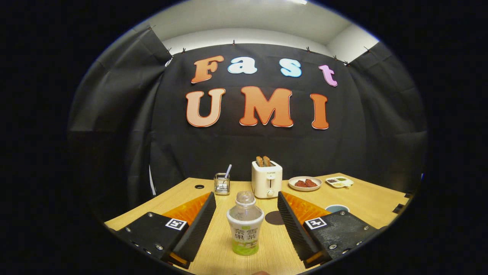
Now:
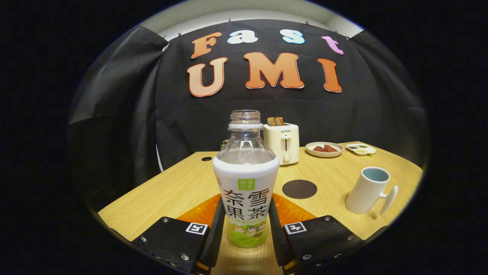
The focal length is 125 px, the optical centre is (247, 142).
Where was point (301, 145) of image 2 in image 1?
[284, 179]
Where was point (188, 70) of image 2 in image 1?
[187, 96]
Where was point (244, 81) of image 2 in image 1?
[239, 117]
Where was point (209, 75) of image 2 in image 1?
[206, 106]
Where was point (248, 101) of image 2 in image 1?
[240, 137]
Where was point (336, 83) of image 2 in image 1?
[324, 119]
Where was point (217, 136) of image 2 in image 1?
[209, 166]
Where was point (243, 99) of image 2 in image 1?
[236, 135]
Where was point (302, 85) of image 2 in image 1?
[291, 124]
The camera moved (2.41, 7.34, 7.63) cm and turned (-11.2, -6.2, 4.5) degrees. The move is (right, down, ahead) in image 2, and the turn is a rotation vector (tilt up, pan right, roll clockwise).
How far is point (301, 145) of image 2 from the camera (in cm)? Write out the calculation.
In image 1: (284, 179)
Lens distortion: too large to triangulate
Depth by eye ≈ 69.2 cm
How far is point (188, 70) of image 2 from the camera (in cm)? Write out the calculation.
In image 1: (187, 96)
Lens distortion: too large to triangulate
Depth by eye ≈ 65.9 cm
